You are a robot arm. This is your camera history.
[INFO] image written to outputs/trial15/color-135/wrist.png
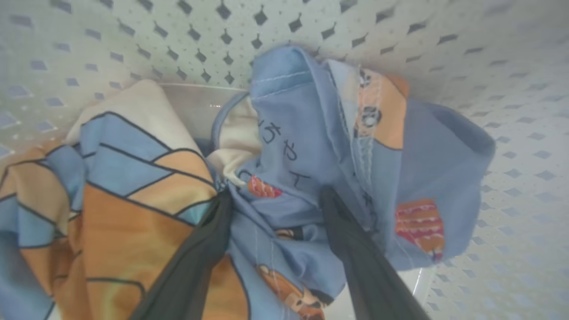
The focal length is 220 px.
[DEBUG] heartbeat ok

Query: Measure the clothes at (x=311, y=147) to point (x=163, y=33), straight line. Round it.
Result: about 3 inches
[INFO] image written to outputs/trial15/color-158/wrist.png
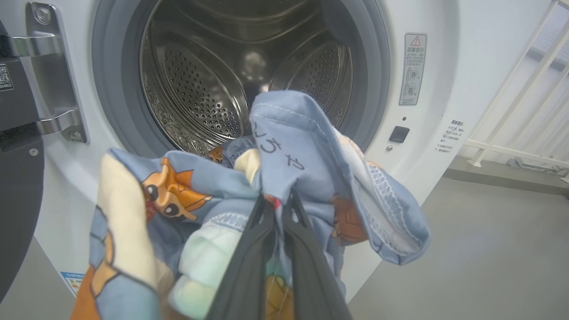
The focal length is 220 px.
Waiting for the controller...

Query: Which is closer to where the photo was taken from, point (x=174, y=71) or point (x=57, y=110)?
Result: point (x=57, y=110)
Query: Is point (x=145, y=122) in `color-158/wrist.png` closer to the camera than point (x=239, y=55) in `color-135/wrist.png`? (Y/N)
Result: N
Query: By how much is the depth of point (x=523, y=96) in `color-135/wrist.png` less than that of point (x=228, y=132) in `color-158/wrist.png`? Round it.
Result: 21 inches
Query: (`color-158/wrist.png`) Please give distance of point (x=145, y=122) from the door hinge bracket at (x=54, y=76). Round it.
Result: about 4 inches
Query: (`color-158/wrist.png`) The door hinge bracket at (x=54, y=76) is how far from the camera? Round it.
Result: about 8 inches
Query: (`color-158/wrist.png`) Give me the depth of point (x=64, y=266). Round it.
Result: about 13 inches
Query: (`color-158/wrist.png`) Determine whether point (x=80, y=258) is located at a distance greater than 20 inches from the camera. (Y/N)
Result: N
